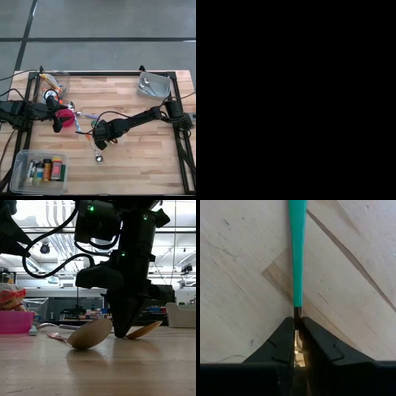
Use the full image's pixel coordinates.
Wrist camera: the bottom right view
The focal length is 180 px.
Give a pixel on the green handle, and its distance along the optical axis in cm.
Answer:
(297, 254), 10.2 cm

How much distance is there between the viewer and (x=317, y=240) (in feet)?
0.337

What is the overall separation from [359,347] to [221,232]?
10.7 cm

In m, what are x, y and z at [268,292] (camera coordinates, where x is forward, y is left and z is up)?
(0.105, 0.018, 0.003)

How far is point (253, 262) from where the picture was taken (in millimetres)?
102

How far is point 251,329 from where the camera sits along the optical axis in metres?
0.107

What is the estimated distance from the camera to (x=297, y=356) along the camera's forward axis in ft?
0.354

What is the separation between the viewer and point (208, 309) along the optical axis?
103mm

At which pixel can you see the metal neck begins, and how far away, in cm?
[297,312], 10.7 cm

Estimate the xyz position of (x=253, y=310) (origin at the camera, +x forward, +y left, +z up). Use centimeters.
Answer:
(10.6, 2.7, -0.8)

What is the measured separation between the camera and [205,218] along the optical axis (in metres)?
0.096

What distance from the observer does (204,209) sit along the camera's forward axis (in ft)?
0.313

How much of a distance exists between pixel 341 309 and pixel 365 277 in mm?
23

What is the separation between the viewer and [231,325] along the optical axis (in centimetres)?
10.6

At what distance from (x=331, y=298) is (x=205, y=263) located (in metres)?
0.077
